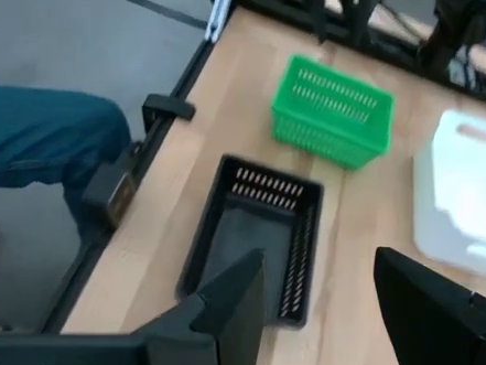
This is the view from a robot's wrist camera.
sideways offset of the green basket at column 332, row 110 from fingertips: Right 0.055 metres.
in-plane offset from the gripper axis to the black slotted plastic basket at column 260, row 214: Left 0.039 metres, then down 0.101 metres.
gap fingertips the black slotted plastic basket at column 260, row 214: 0.295 metres.
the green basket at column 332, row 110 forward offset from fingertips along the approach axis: 0.431 metres.
